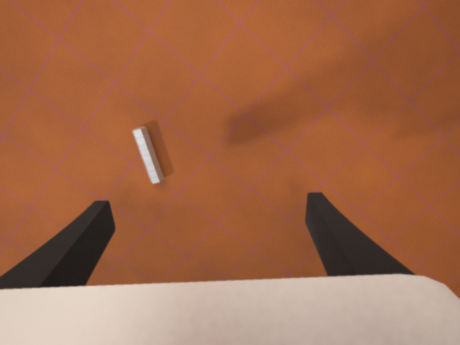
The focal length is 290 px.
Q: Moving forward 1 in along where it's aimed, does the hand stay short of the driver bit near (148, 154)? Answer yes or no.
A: Yes.
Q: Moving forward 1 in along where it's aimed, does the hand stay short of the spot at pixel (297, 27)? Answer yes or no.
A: Yes.
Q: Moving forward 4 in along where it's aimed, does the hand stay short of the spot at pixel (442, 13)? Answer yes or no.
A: No.
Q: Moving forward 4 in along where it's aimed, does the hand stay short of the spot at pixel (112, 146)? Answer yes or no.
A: No.
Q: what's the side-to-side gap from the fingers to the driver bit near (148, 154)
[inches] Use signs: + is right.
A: -1.5
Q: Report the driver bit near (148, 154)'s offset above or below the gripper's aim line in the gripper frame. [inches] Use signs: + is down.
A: -0.4
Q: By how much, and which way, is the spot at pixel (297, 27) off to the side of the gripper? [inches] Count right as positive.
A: 1.8
